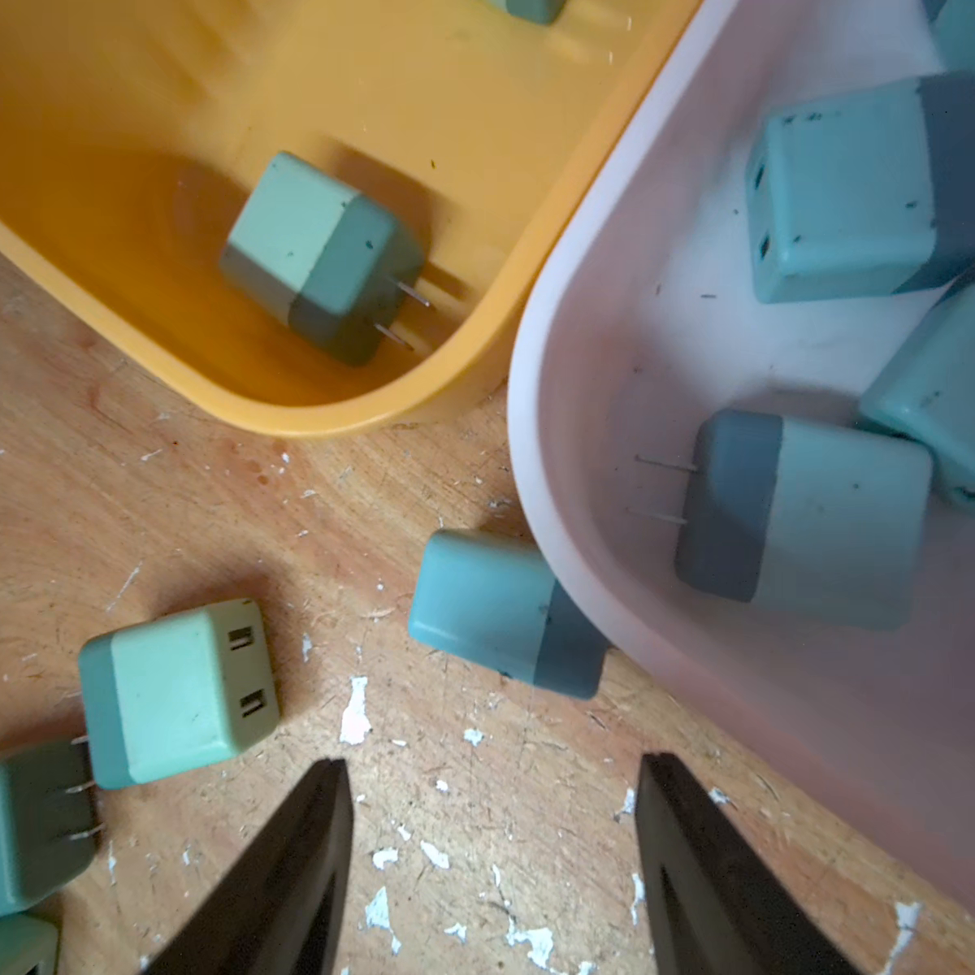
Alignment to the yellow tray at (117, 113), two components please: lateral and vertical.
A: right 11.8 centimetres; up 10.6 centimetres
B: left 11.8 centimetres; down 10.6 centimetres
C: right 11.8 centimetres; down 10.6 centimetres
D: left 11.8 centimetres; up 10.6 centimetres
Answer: D
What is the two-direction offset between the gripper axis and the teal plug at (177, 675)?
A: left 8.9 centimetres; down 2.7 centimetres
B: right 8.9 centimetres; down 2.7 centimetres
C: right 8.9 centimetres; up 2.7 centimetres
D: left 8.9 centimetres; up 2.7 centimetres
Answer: A
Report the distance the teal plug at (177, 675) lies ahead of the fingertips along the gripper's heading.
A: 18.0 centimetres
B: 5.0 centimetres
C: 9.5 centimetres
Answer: B
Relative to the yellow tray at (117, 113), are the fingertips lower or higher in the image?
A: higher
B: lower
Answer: B
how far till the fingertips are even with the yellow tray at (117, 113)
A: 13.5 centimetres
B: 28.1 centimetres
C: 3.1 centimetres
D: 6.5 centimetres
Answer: A
